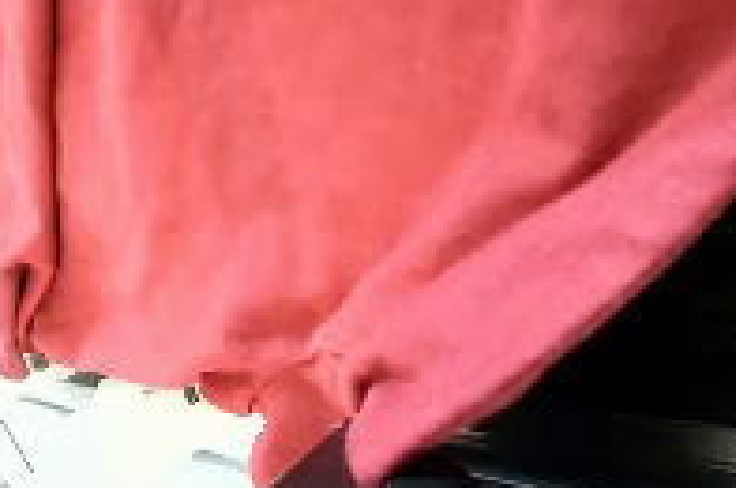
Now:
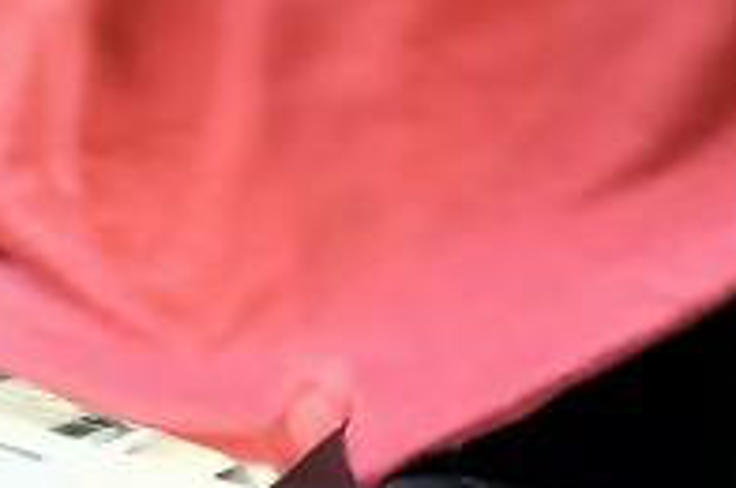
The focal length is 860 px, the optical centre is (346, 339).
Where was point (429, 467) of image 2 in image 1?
on the gripper
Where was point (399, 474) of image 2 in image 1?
on the gripper
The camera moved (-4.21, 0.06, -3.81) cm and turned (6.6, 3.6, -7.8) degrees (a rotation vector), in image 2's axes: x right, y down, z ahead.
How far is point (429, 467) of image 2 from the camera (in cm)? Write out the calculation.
Match in image 1: it moves with the camera, so can't triangulate
Estimated depth ≈ 14.2 cm
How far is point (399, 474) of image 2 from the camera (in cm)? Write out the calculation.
Match in image 1: it moves with the camera, so can't triangulate
Estimated depth ≈ 14.0 cm
